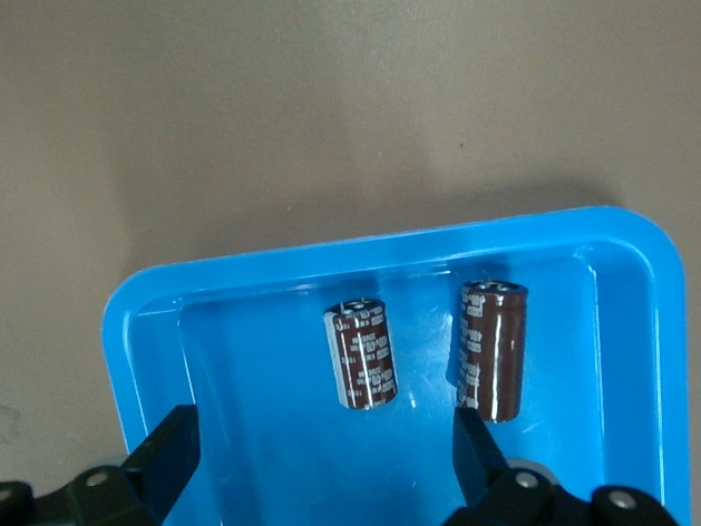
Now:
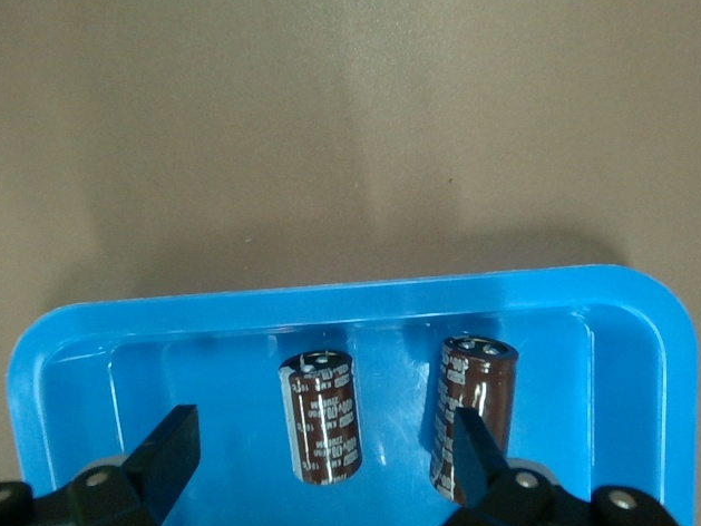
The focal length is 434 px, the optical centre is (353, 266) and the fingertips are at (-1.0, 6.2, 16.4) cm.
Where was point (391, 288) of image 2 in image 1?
[414, 237]
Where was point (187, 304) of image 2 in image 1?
[245, 260]
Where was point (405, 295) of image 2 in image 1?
[425, 243]
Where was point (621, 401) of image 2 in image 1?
[621, 328]
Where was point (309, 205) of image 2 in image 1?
[340, 175]
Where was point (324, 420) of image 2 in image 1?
[364, 353]
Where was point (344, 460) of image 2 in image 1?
[383, 387]
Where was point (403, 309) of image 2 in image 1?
[425, 255]
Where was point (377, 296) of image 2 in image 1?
[401, 246]
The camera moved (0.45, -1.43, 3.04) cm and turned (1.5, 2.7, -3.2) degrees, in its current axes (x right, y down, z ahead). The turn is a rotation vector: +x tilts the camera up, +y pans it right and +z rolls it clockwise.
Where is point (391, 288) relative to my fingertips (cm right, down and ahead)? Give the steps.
Match in image 1: (414, 237)
Lens distortion: small
Without the rotation = (414, 237) rotated by (-1.5, -2.7, 3.2) degrees = (394, 251)
Parallax in y = 251 - 288 = -37 px
Pixels from centre = 251 - 266 = -15 px
Depth = (focal length * move down - pixels from centre * move ahead) / parallax = (434 * (-1.43) - (-15) * 3.04) / (-37) = (-620.62 - (-45.6)) / (-37) = -575.02 / (-37) = 15.5 cm
Right of the camera = (x - centre x) * depth / focal length = (391 - 353) * 15.5 / 434 = 1.4 cm
Down from the camera = (y - centre y) * depth / focal length = (288 - 266) * 15.5 / 434 = 0.8 cm
Offset = (right, down, depth) - fingertips = (1.4, 0.8, 15.5) - (-1.0, 6.2, 16.4) = (2.4, -5.4, -0.9) cm
Would the fingertips close on that exact spot? no
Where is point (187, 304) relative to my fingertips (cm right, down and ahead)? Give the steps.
Match in image 1: (245, 260)
Lens distortion: small
Without the rotation = (245, 260) rotated by (-1.5, -2.7, 3.2) degrees = (223, 265)
Parallax in y = 265 - 304 = -39 px
Pixels from centre = 265 - 266 = -1 px
Depth = (focal length * move down - pixels from centre * move ahead) / parallax = (434 * (-1.43) - (-1) * 3.04) / (-39) = (-620.62 - (-3.04)) / (-39) = -617.58 / (-39) = 15.8 cm
Right of the camera = (x - centre x) * depth / focal length = (187 - 353) * 15.8 / 434 = -6.0 cm
Down from the camera = (y - centre y) * depth / focal length = (304 - 266) * 15.8 / 434 = 1.4 cm
Offset = (right, down, depth) - fingertips = (-6.0, 1.4, 15.8) - (-1.0, 6.2, 16.4) = (-5.0, -4.8, -0.6) cm
Would the fingertips close on that exact spot? no
